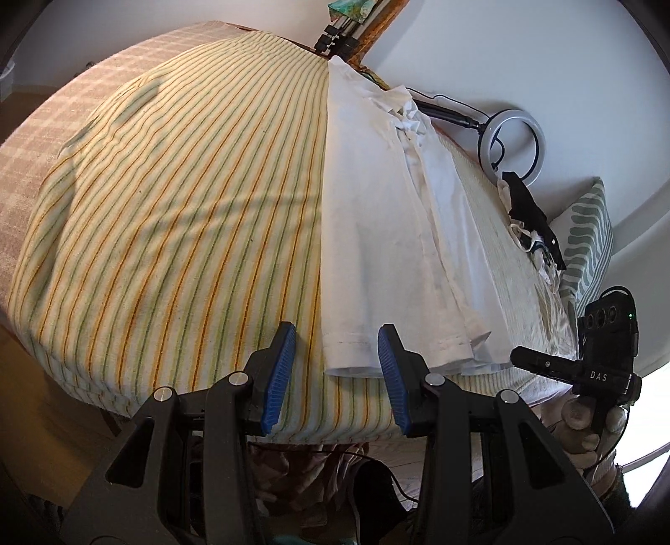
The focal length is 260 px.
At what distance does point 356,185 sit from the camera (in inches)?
7.77

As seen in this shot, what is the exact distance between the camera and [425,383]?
7.3 centimetres

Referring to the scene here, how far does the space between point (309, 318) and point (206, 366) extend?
60mm

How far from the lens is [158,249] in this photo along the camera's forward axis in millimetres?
107

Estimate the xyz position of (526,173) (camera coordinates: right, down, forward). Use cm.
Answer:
(61.2, -29.7, 61.9)

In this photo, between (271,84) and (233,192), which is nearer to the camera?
(233,192)

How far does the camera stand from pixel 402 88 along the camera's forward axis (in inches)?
14.64

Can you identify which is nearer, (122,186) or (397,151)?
(122,186)

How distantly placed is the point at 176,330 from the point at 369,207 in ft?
0.50

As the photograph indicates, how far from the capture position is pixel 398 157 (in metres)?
0.27

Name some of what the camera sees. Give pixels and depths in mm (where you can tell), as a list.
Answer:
- green patterned pillow [586,243]
- ring light [511,143]
- tripod [343,37]
- striped bedspread [175,218]: 118 mm
- white shirt [377,218]: 191 mm

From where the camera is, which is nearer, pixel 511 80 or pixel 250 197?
pixel 250 197

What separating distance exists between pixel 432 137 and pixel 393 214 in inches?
12.01

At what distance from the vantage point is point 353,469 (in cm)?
40.3

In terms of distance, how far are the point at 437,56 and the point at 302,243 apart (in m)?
0.60

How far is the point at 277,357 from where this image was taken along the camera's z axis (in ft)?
0.29

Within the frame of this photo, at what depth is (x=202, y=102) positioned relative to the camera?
0.17 metres

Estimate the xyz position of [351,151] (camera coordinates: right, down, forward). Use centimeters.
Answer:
(1.5, -10.5, 22.0)
